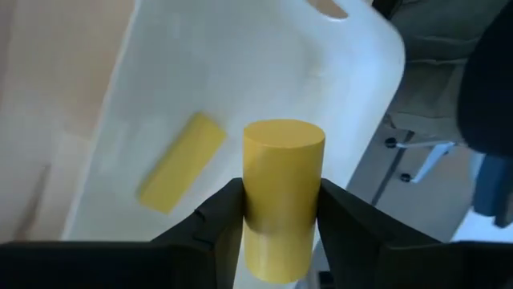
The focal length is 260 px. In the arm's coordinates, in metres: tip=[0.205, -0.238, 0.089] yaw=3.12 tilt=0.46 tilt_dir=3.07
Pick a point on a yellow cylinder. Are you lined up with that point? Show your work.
Yellow cylinder: at (280, 193)
Going straight down, the gripper lands at: (282, 192)
Offset right in the picture: about -0.010 m
Offset up in the picture: about 0.011 m
Picture right, in the arm's axes = (cos(yaw), sin(yaw)) = (cos(3.12), sin(3.12)) = (-1.000, 0.022)
Picture up, in the arm's axes = (-sin(yaw), cos(yaw)) = (-0.022, -1.000)
Move = offset right * picture right + offset up * picture up = -0.010 * (-1.000, 0.022) + 0.011 * (-0.022, -1.000) = (0.010, -0.011) m
Goal = tip + move = (0.205, -0.238) + (0.010, -0.011) = (0.215, -0.249) m
Length of the move = sqrt(0.010^2 + (-0.011)^2) = 0.015 m
Lined up (within 0.02 m)? 0.015 < 0.02, so yes
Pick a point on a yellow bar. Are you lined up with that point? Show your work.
Yellow bar: at (180, 172)
Going straight down, the gripper lands at: (282, 192)
Offset right in the picture: about -0.026 m
Offset up in the picture: about -0.033 m (as if seen from straight overhead; perspective puts the point's pixel above the landing spot)
Picture right, in the arm's axes = (cos(yaw), sin(yaw)) = (cos(3.12), sin(3.12)) = (-1.000, 0.022)
Picture up, in the arm's axes = (-sin(yaw), cos(yaw)) = (-0.022, -1.000)
Move = offset right * picture right + offset up * picture up = -0.026 * (-1.000, 0.022) + (-0.033) * (-0.022, -1.000) = (0.027, 0.032) m
Goal = tip + move = (0.205, -0.238) + (0.027, 0.032) = (0.232, -0.206) m
Length of the move = sqrt(0.027^2 + 0.032^2) = 0.042 m
Lined up (within 0.02 m)? 0.042 >= 0.02, so no
